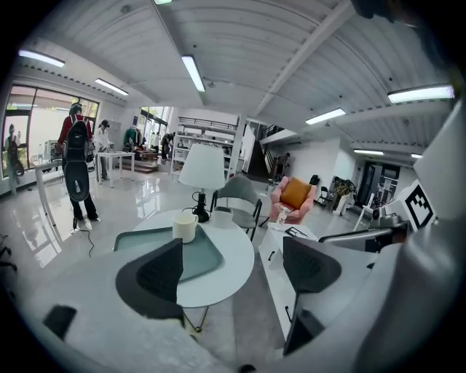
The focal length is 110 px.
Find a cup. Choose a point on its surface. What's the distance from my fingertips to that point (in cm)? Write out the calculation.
Where the fingertips would meet: at (240, 236), depth ≈ 11.0 cm
Cup: at (184, 227), depth ≈ 33.7 cm
Ahead = object depth - fingertip depth = 33.7 - 11.0 = 22.7 cm
Right of the fingertips ≈ -16.9 cm
Down from the fingertips ≈ 8.6 cm
Total distance = sqrt(ahead^2 + right^2 + down^2) = sqrt(22.7^2 + (-16.9)^2 + 8.6^2) = 29.6 cm
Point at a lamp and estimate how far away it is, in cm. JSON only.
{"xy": [202, 168], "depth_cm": 41.4}
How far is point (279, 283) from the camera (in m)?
0.751
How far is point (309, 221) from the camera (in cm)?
230.6
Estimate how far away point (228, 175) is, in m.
3.470
